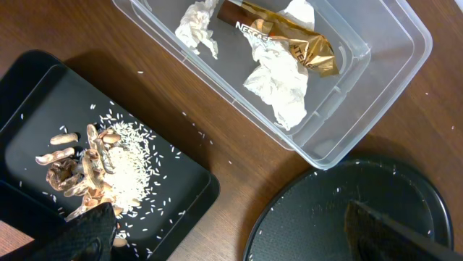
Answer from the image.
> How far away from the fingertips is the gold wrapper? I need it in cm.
24.9 centimetres.
